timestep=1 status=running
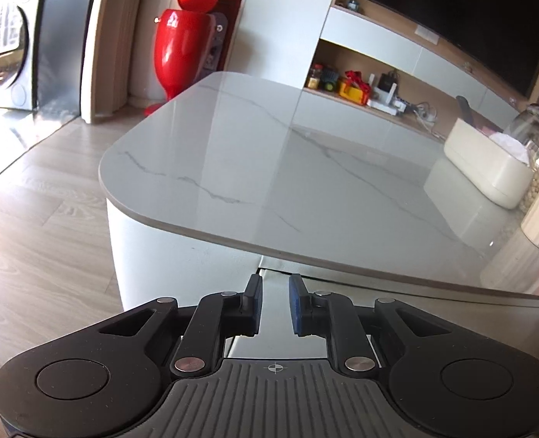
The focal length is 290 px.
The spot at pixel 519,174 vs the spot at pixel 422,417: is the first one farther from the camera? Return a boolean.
True
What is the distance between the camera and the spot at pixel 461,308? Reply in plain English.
About 23 centimetres.
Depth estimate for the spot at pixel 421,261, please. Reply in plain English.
The depth is 22 centimetres.
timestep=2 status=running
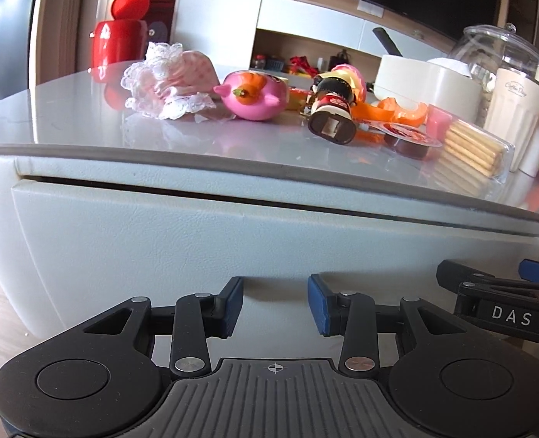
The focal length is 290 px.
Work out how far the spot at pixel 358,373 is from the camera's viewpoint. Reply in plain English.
Depth: 6 centimetres.
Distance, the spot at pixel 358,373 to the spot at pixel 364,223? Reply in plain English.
roughly 8 centimetres
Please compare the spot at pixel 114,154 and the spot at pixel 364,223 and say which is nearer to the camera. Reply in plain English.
Closer: the spot at pixel 114,154
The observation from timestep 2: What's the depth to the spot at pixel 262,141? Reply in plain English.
Looks like 15 centimetres.
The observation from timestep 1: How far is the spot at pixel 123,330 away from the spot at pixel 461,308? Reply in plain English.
Estimated: 28 centimetres.
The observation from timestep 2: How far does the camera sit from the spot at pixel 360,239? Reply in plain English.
It's 13 centimetres away.
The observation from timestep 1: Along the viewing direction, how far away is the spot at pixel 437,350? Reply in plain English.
About 6 centimetres from the camera.
